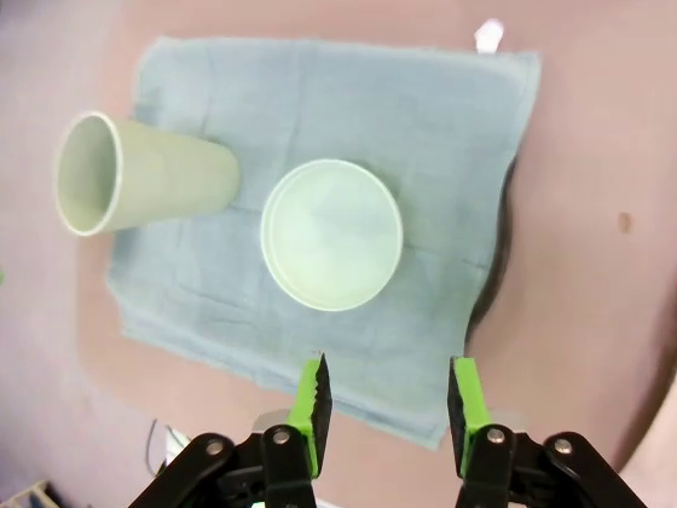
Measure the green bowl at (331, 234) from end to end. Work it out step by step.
True span ≈ 11.4 cm
Endpoints: (331, 160), (331, 311)
Apparent span = 311 - 160 = 151 px
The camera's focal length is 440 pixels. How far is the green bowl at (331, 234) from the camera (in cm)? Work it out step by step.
Depth = focal length * true span / apparent span = 440 * 11.4 / 151 = 33.2 cm
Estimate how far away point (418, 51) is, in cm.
32.8
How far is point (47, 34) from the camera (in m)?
1.549
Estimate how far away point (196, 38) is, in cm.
40.1
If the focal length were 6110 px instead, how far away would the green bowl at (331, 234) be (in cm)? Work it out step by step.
Depth = focal length * true span / apparent span = 6110 * 11.4 / 151 = 461.3 cm
